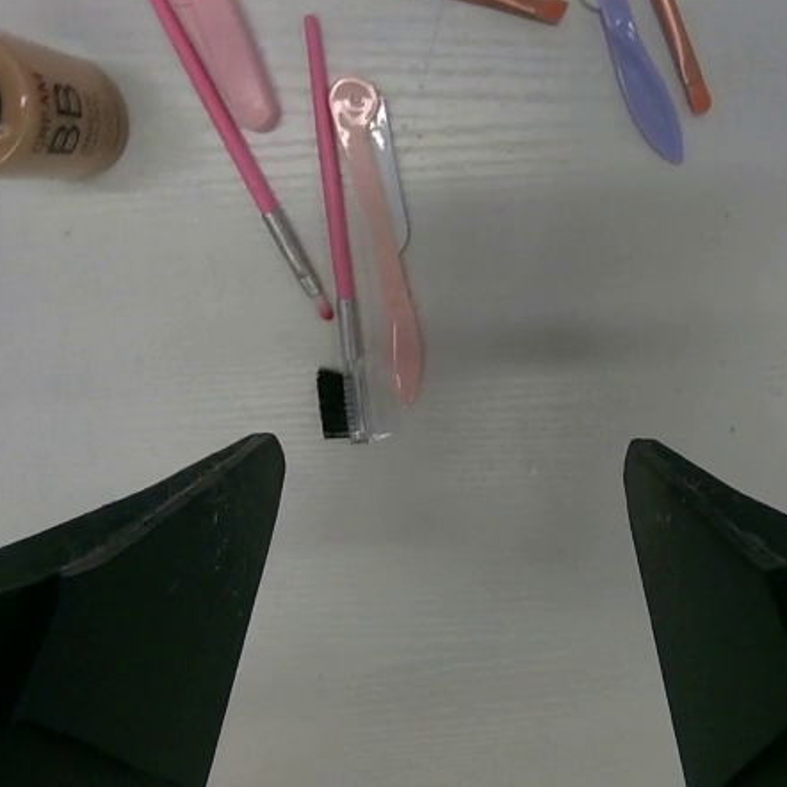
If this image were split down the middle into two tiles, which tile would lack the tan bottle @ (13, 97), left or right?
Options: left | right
right
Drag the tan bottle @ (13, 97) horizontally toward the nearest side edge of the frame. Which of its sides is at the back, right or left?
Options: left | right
right
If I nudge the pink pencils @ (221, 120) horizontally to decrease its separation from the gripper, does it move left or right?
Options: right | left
right
